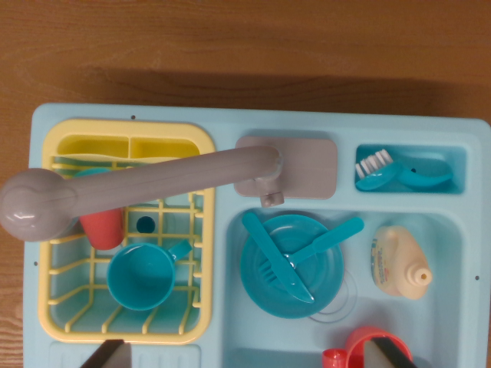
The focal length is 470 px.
I'm about to grab the blue cup. How wide is it?
A. 5.8 cm B. 20.3 cm C. 3.1 cm D. 10.9 cm

A

Kindly provide the distance between the blue cup at (142, 268) and the blue plate at (292, 231).
A. 14.5 cm B. 28.5 cm

A

